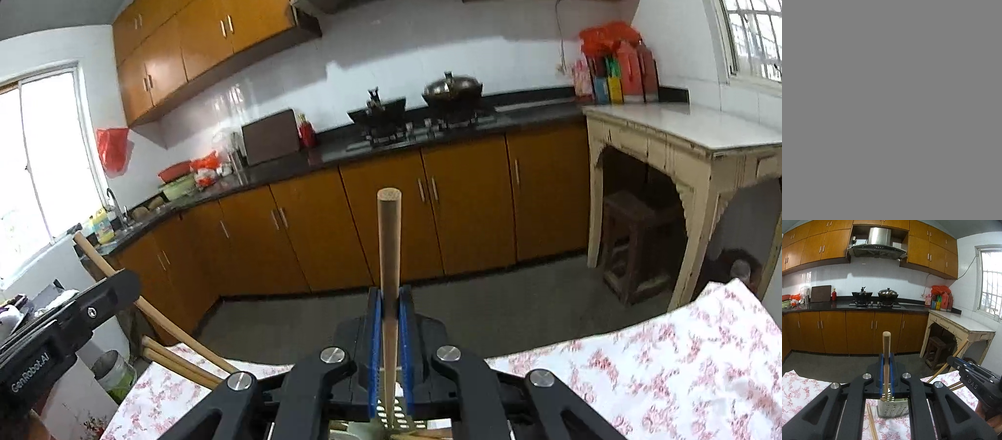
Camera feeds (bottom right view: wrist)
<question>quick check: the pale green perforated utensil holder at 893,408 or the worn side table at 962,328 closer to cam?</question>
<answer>the pale green perforated utensil holder</answer>
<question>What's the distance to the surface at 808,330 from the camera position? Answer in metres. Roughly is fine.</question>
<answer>1.14 metres</answer>
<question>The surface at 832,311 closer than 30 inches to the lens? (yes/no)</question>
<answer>no</answer>
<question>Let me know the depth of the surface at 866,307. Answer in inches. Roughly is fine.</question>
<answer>51 inches</answer>
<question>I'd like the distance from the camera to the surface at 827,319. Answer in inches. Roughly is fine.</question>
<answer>46 inches</answer>
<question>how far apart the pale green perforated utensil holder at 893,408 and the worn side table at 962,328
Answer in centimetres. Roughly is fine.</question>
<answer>91 centimetres</answer>
